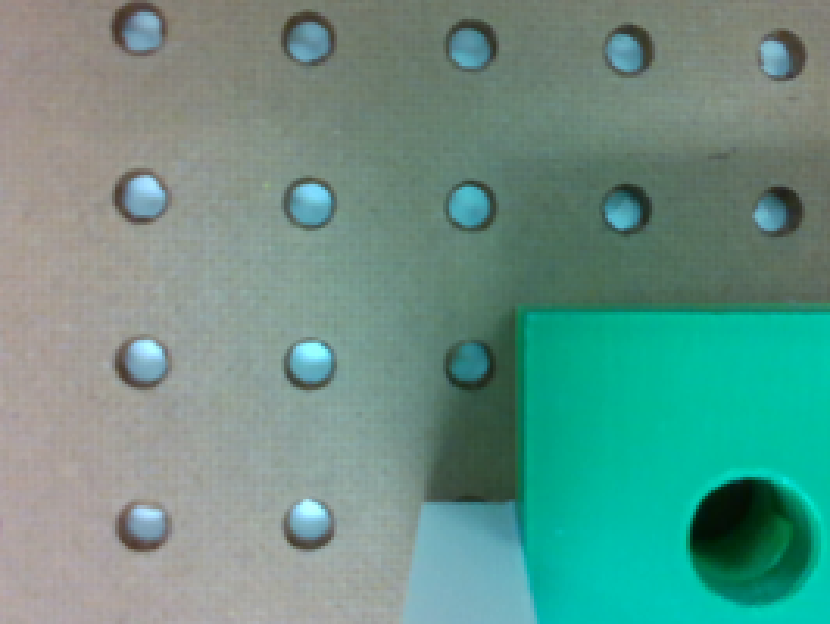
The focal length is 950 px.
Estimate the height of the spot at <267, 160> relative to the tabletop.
0.0 centimeters
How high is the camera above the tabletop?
15.3 centimeters
